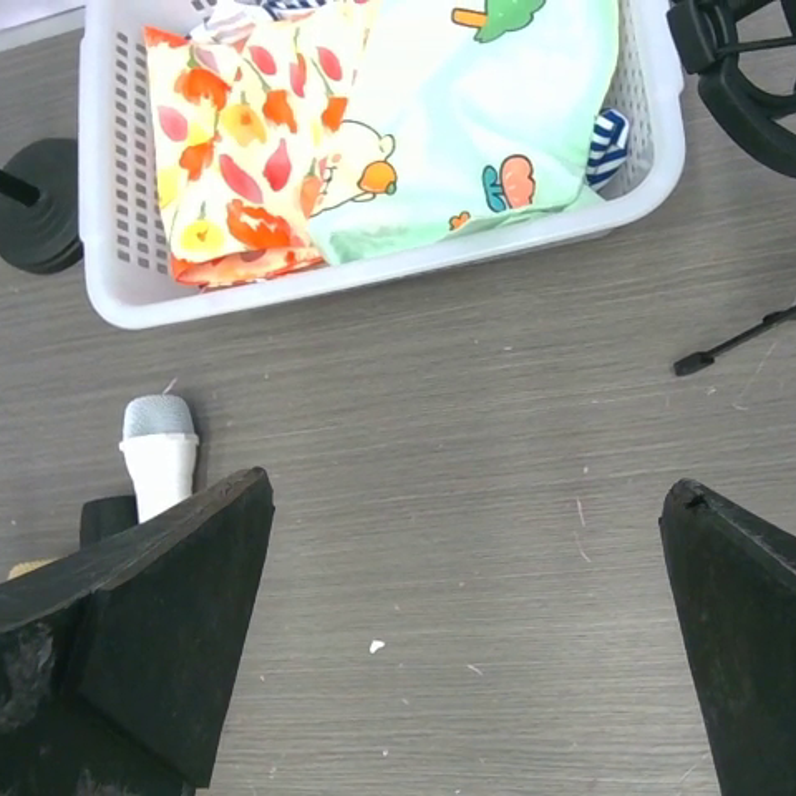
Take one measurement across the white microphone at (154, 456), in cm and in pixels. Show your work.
Physical size ≈ 4.5 cm
Endpoints: (126, 464), (196, 445)
Size in the image = √((196 - 126)² + (464 - 445)²) = 73 px
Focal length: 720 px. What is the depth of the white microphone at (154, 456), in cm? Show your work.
Distance from the camera = focal length · physical size / size in the image = 720 · 4.5 / 73 = 44.4 cm
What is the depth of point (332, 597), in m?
0.46
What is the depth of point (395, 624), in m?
0.45
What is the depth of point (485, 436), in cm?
45.1
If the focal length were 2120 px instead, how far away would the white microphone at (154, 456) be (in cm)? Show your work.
Distance from the camera = focal length · physical size / size in the image = 2120 · 4.5 / 73 = 130.7 cm
